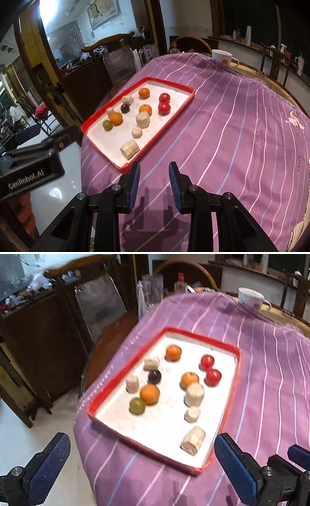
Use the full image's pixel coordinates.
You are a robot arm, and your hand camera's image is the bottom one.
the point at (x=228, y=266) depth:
129 centimeters
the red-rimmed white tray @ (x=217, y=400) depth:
30 centimeters
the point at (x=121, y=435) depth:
23 centimeters
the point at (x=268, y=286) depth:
116 centimeters
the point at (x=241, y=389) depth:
31 centimeters
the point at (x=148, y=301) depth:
63 centimeters
